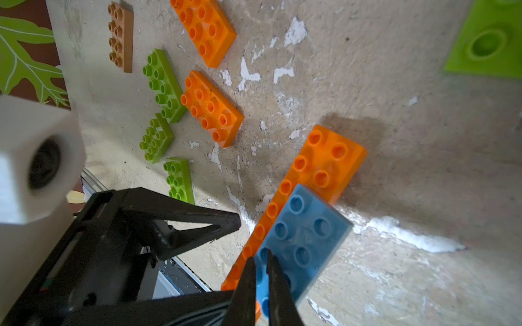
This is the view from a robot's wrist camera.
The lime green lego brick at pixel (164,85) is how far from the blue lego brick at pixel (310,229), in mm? I get 181 millimetres.
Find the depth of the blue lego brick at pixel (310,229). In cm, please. Roughly 8.7 centimetres from the viewpoint.
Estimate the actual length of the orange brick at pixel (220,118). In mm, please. Estimated 62 millimetres.
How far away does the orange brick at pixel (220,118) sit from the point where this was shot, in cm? Somewhere near 14.8 centimetres.
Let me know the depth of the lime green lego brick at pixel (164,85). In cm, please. Approximately 18.0 centimetres.
